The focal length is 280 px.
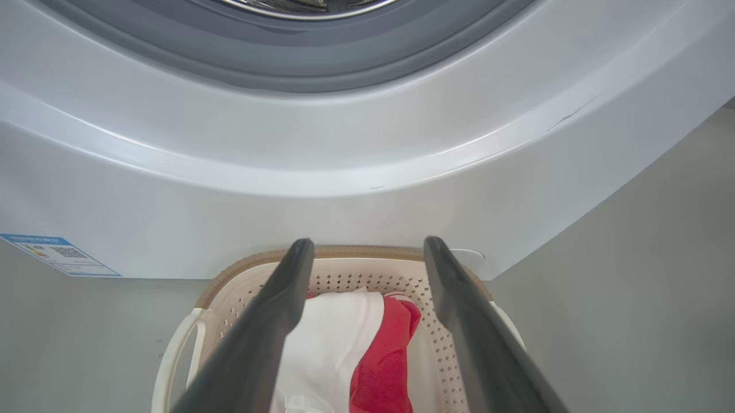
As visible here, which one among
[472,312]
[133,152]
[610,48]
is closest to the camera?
[472,312]

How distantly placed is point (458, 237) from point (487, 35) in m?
0.212

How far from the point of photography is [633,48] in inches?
5.74

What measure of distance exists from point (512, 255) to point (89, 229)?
1.543ft

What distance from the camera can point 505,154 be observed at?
0.666 ft

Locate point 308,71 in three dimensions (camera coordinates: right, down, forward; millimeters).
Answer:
(-35, -76, 166)

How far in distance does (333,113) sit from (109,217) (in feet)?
0.747

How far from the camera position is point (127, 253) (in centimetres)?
30.6

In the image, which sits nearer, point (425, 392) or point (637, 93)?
point (637, 93)

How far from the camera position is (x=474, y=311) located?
71 mm

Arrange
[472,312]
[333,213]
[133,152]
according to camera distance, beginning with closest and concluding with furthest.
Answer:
1. [472,312]
2. [133,152]
3. [333,213]

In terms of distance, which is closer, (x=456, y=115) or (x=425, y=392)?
(x=456, y=115)

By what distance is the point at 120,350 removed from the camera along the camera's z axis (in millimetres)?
329

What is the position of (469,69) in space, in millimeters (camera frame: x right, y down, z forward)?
(61, -78, 166)

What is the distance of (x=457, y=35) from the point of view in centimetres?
14.7

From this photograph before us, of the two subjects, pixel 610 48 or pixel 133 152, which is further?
pixel 133 152

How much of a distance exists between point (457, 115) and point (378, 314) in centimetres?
19.0

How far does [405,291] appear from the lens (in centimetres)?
34.8

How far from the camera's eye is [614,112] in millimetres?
173

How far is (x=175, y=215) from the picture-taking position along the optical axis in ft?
0.817

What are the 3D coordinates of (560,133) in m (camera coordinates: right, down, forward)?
(0.131, -0.045, 0.188)

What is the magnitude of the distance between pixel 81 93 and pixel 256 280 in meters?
0.200

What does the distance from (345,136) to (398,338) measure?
220 mm
